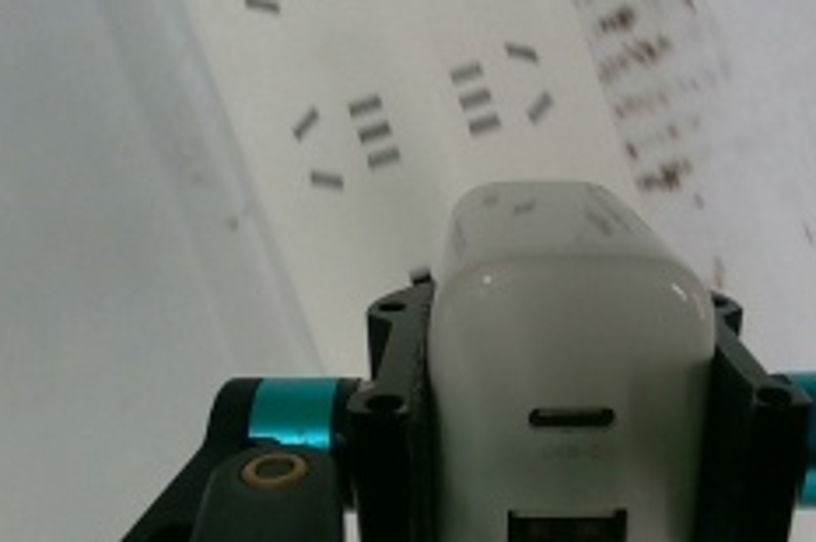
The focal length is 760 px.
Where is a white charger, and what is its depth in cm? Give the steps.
Position in the image: (572, 312)
Endpoints: (439, 421), (702, 421)
Size in pixels = 702 − 439 = 263 px
Real size ≈ 3.2 cm
Distance from the camera = focal length × real size ÷ size in pixels = 760 × 3.2 ÷ 263 = 9.2 cm
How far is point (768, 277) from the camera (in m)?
0.224
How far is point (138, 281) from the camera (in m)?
0.200
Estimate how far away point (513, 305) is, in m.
0.087
